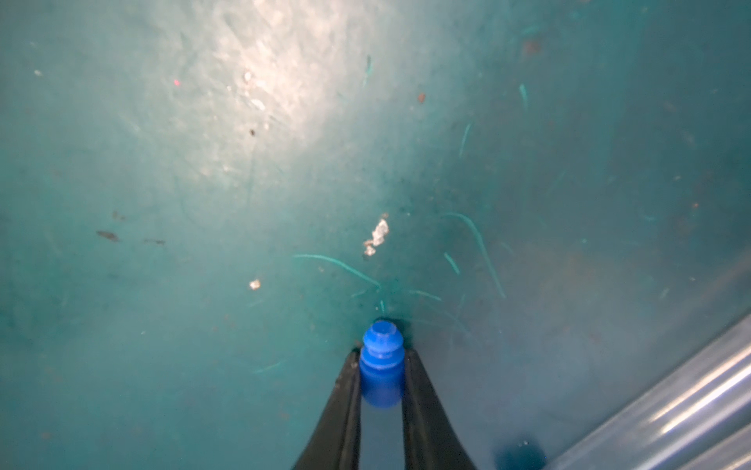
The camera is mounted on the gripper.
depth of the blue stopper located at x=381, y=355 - 8 cm
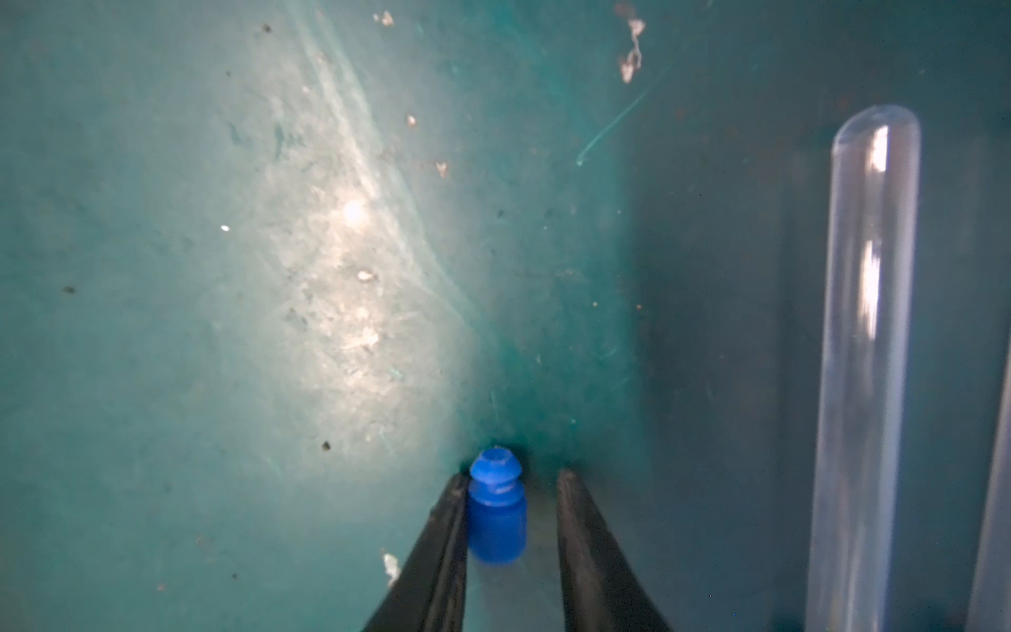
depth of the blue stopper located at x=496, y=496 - 9 cm
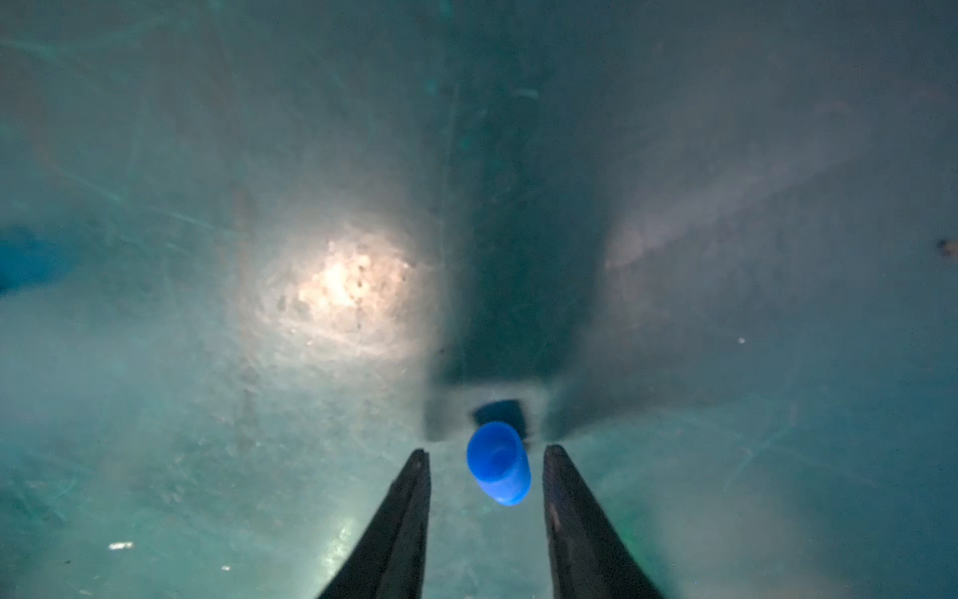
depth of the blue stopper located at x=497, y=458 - 8 cm
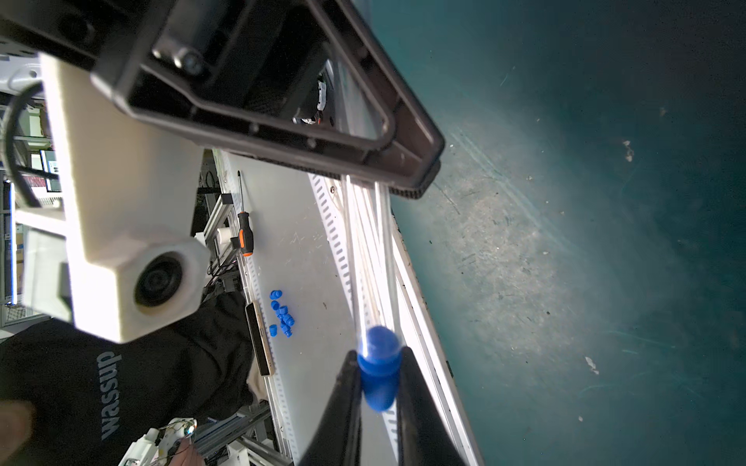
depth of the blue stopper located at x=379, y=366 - 8 cm
